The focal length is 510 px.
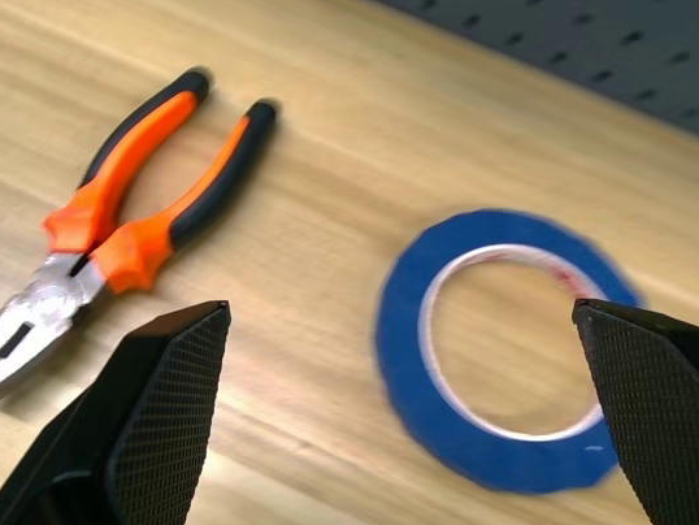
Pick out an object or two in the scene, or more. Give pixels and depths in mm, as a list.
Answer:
- blue tape [403,360]: 196 mm
- pliers [124,237]: 182 mm

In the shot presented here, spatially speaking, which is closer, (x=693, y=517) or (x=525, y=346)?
(x=693, y=517)

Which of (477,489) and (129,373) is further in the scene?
(477,489)

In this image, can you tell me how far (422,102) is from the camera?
0.822ft

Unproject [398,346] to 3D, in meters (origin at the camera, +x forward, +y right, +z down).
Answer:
(0.198, 0.019, 0.032)

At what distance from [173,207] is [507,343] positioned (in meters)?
0.14

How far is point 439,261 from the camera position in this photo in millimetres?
214

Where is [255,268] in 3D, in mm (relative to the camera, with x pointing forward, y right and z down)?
(201, -37, 2)

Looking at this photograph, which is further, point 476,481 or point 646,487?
point 476,481

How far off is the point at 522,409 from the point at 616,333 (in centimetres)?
11.7

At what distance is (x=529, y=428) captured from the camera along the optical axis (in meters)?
0.19

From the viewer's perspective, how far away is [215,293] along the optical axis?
194 millimetres

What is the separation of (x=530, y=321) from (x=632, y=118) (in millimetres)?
141

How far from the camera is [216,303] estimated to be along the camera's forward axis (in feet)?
0.32

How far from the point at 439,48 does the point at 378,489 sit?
0.700 feet

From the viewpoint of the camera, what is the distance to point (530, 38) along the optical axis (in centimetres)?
25.9

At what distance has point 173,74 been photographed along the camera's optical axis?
0.23 meters

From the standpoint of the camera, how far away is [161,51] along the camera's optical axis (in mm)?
238
